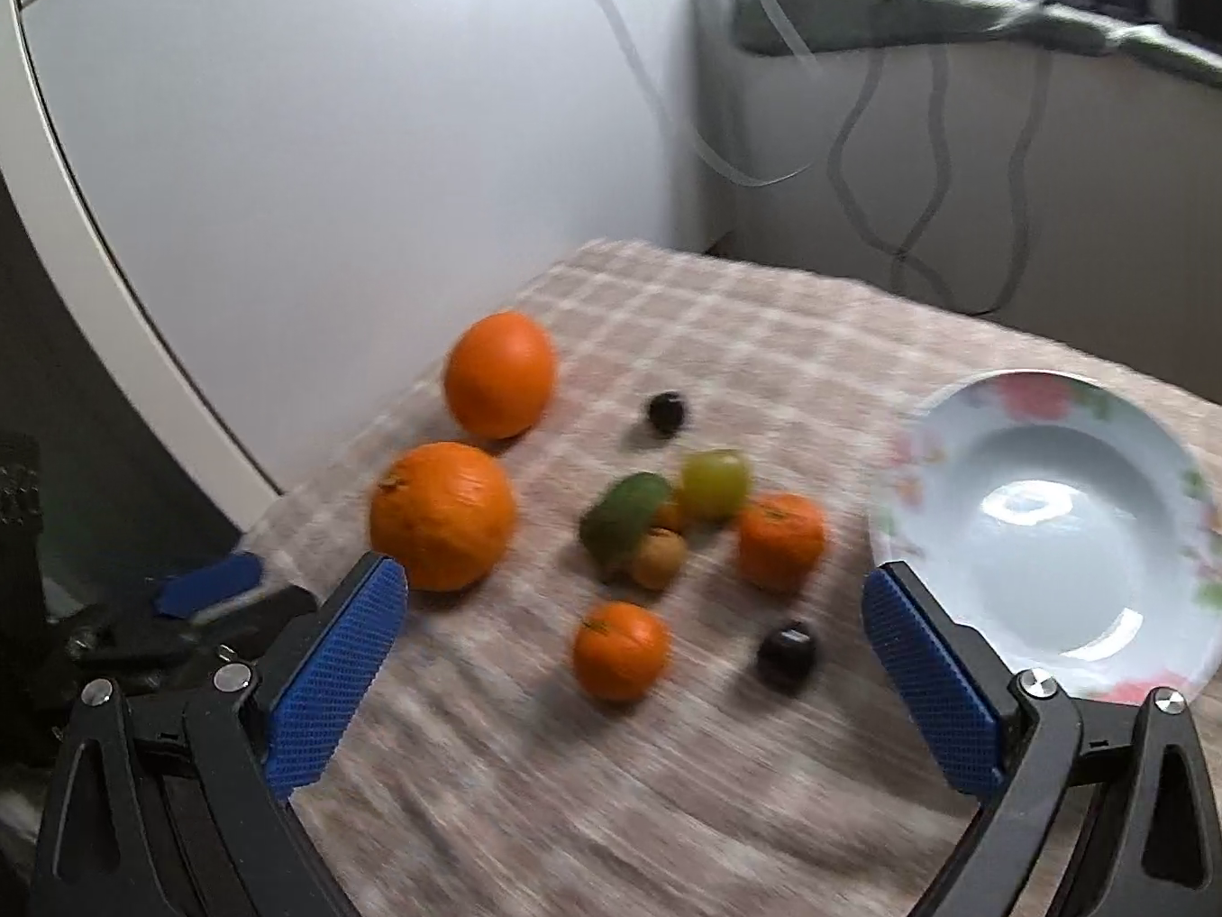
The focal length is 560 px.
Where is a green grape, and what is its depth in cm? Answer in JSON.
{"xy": [715, 483], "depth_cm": 24.0}
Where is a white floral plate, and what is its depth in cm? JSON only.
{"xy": [1050, 539], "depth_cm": 18.5}
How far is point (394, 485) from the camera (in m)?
0.232
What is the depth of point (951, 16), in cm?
36.2
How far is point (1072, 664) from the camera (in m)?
0.144
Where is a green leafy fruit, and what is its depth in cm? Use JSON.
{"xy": [623, 525], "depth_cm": 22.9}
